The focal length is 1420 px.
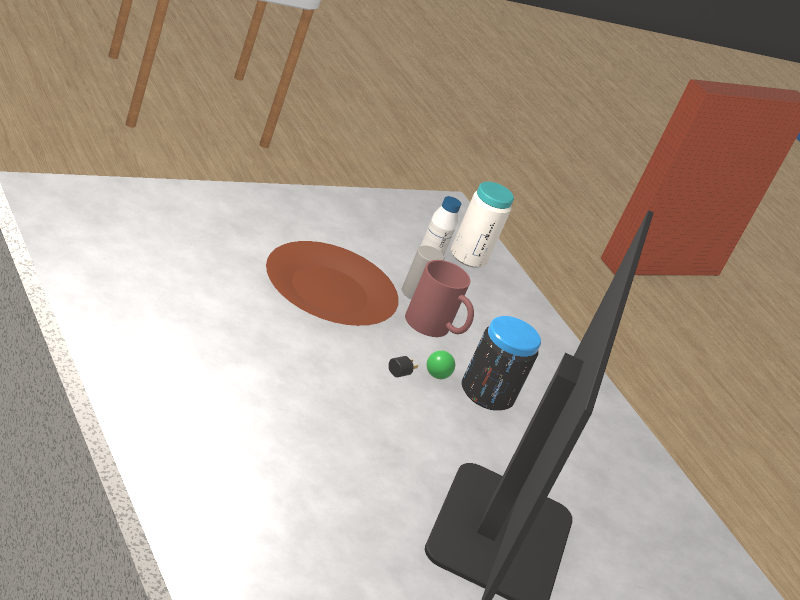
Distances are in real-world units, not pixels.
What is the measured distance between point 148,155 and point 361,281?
1.630 meters

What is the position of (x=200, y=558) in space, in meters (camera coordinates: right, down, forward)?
(-0.232, 0.301, 1.649)

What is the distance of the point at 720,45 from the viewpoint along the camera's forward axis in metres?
6.004

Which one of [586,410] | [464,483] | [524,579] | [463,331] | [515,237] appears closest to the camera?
[586,410]

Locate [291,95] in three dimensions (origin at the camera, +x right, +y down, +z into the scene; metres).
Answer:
(-0.327, -0.616, 4.274)

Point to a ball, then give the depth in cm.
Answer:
[440, 364], 207.5 cm

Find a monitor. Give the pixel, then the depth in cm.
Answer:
(531,472), 176.8 cm

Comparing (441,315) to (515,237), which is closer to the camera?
(441,315)

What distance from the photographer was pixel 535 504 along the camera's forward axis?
1509 mm

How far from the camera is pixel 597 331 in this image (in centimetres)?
176.5

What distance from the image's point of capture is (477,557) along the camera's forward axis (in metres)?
1.797

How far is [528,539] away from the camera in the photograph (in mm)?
1859

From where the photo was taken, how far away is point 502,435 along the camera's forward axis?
2.043 metres

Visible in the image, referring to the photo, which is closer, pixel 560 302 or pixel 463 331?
pixel 463 331

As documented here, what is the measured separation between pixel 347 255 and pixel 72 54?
204.3 cm

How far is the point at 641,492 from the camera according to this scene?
2.044 meters

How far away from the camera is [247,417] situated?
1883mm

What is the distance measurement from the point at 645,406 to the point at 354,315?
1.566m

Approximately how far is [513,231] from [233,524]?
96.11 inches
